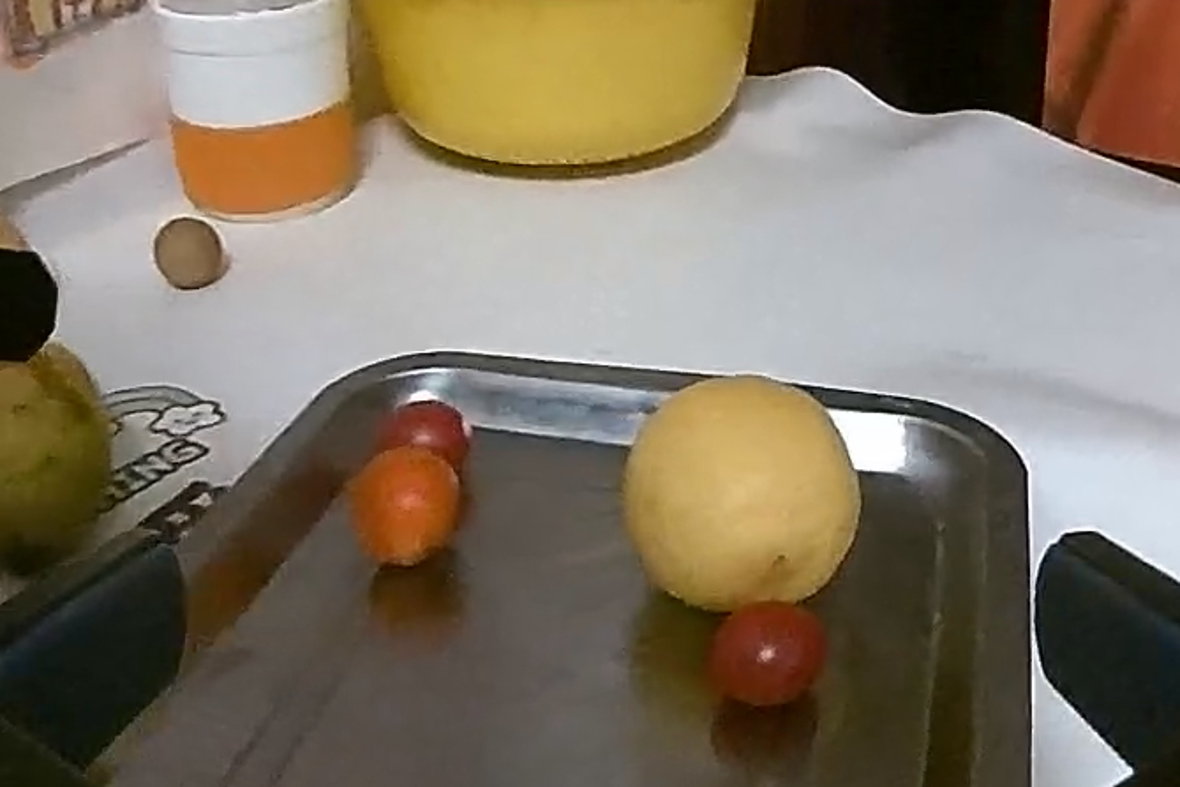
Horizontal direction for moving the steel tray at 985,486 to the big yellow fruit at 738,494? (left/right) -> left
Would a 0.1 meters gap between the fingers be too small for the big yellow fruit at 738,494? Return a boolean. -> false
Tell me whether the steel tray at 985,486 is left or right of the mango in the image. -> right
